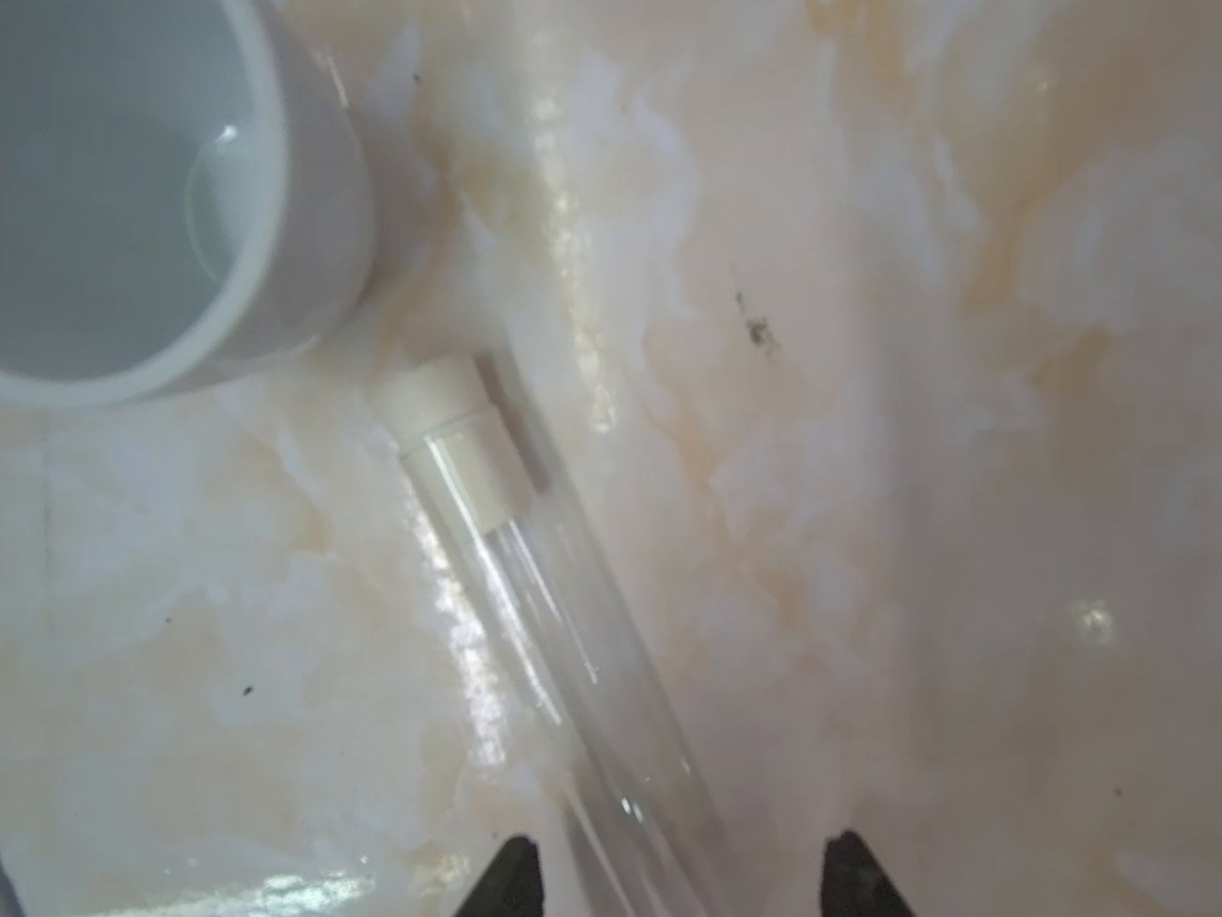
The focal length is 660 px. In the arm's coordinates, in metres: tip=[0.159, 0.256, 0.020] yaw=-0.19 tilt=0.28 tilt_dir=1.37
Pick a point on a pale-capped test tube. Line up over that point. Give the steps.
Pale-capped test tube: pixel (546, 642)
Spot straight below the gripper: (669, 806)
Gap right in the picture ~ -0.020 m
Gap up in the picture ~ 0.028 m
Picture right, in the arm's axes = (cos(yaw), sin(yaw)) = (cos(-0.19), sin(-0.19)) = (0.982, -0.189)
Picture up, in the arm's axes = (-sin(yaw), cos(yaw)) = (0.189, 0.982)
Move = gap right * picture right + gap up * picture up = -0.020 * (0.982, -0.189) + 0.028 * (0.189, 0.982) = (-0.014, 0.031) m
Target = tip + move = (0.159, 0.256) + (-0.014, 0.031) = (0.145, 0.287) m
Distance to move = sqrt((-0.014)**2 + 0.031**2) = 0.034 m
Lined up before moving (within 0.02 m)? 0.034 >= 0.02, so no
